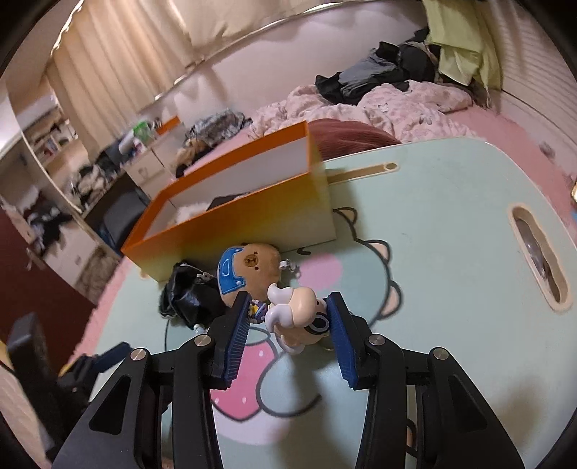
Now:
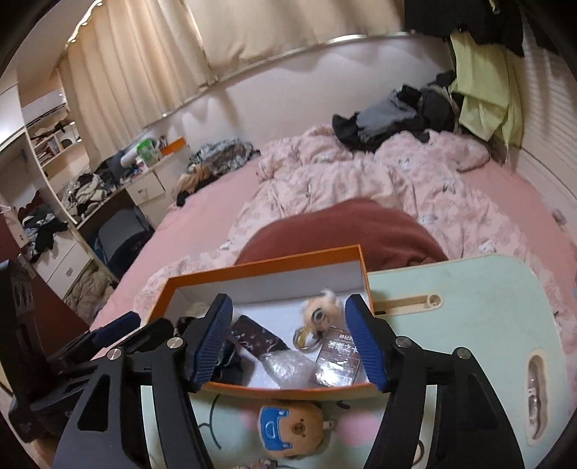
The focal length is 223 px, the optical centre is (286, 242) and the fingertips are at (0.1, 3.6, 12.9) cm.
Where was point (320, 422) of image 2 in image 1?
[277, 260]
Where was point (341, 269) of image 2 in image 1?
[293, 147]
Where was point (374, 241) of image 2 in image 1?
[334, 137]
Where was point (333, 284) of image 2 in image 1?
[291, 163]
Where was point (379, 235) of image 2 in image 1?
[339, 133]
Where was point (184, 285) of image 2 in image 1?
[174, 195]
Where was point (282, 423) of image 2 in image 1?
[236, 257]
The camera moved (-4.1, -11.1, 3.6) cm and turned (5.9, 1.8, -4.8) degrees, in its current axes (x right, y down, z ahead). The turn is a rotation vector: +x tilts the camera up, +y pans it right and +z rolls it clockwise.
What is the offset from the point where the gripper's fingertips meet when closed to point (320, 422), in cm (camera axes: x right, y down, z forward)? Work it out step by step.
Same point in image 1: (277, 260)
Lens distortion: too large to triangulate
Depth by eye ≈ 12.9 cm
Right of the camera ≈ 2.6 cm
Down from the camera ≈ 13.9 cm
Offset = (right, down, depth) - fingertips = (2.6, 13.9, 12.9) - (0.1, 3.6, 12.9) = (2.5, 10.3, 0.0) cm
Between the fingers? no
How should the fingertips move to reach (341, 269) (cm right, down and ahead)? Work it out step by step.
Same point in image 1: (293, 147)
Lens distortion: too large to triangulate
Depth by eye ≈ 21.4 cm
Right of the camera ≈ 5.4 cm
Down from the camera ≈ 2.7 cm
Offset = (right, down, depth) - fingertips = (5.4, 2.7, 21.4) - (0.1, 3.6, 12.9) = (5.3, -0.9, 8.5) cm
Between the fingers? no
